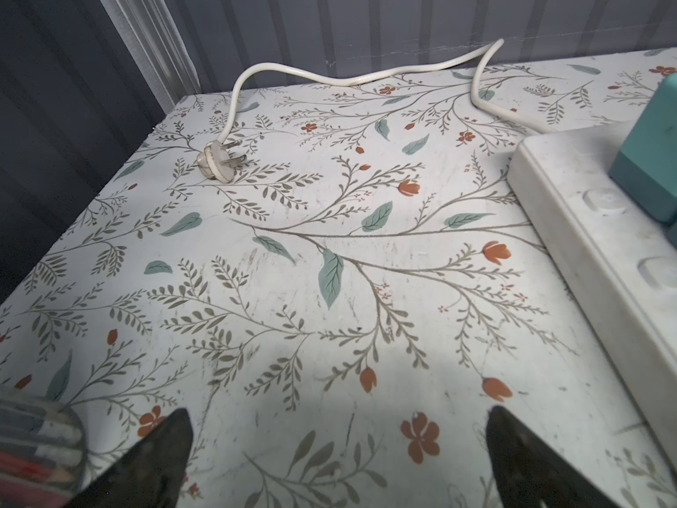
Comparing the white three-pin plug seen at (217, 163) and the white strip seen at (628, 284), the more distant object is the white three-pin plug.
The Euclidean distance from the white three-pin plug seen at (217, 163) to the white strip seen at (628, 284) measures 25.7 cm.
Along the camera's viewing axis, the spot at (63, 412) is 14.5 cm out.
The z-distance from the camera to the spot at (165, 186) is 26.7 cm.
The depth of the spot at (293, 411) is 13.9 cm.
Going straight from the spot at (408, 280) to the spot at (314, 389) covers 7.6 cm.
